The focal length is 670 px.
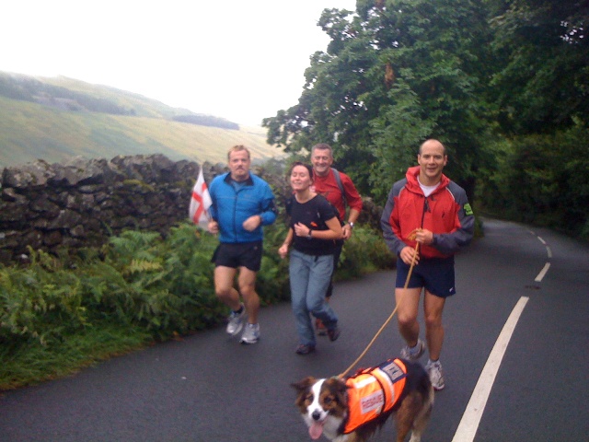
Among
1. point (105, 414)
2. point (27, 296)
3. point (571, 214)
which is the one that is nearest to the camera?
point (105, 414)

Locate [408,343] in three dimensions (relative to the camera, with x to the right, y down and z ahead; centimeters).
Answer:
(98, 106, 577)

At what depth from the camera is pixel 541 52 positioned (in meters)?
18.4

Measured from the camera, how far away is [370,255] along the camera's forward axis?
579 inches

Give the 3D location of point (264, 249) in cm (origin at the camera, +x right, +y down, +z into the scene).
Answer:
(-47, 44, 1041)

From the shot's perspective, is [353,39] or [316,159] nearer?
[316,159]

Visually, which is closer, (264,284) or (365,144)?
(264,284)

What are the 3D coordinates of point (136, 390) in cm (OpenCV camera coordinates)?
(-131, 141, 556)

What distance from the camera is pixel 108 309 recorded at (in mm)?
7145

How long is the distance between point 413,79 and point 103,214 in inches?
582

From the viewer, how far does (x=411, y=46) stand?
22672 millimetres

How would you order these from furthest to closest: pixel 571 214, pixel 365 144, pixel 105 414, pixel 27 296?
pixel 571 214 > pixel 365 144 > pixel 27 296 > pixel 105 414

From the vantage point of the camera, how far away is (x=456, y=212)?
5352 mm

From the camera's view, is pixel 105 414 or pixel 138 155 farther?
pixel 138 155

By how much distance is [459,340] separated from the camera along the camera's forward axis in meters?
7.68

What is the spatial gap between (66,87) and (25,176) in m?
1.82

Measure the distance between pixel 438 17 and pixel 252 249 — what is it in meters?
18.1

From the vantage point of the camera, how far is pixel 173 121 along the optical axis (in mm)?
10695

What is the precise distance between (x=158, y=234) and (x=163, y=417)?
4301mm

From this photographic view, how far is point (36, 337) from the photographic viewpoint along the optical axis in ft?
19.5

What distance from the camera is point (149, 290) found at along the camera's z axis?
7.46m

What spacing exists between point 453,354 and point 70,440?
13.3 feet

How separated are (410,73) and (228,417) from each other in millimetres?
17592
